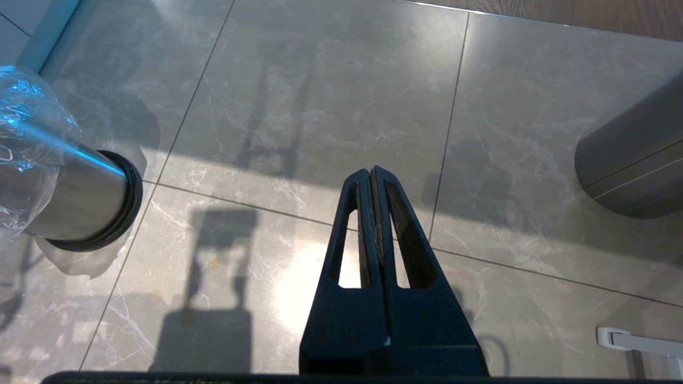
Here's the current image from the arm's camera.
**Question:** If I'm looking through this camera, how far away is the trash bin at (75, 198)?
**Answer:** 59.7 centimetres.

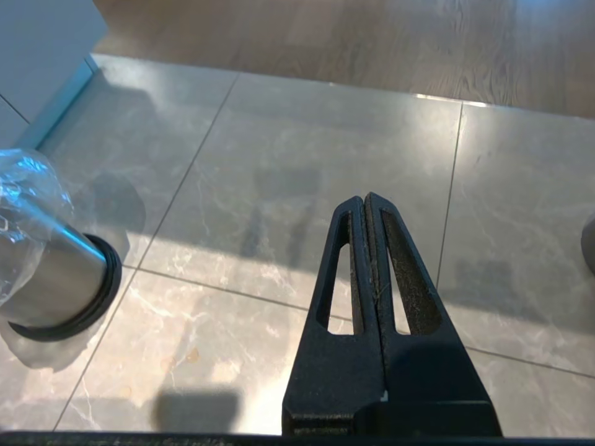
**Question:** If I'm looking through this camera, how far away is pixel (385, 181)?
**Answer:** 84.9 centimetres.

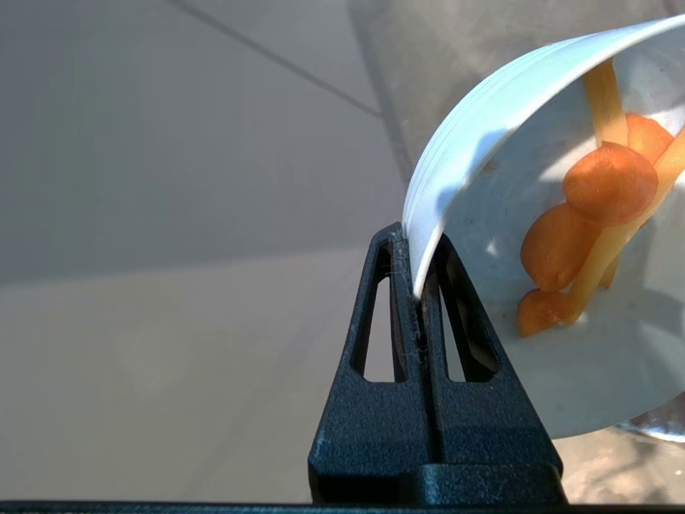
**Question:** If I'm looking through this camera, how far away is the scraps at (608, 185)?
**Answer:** 14.9 centimetres.

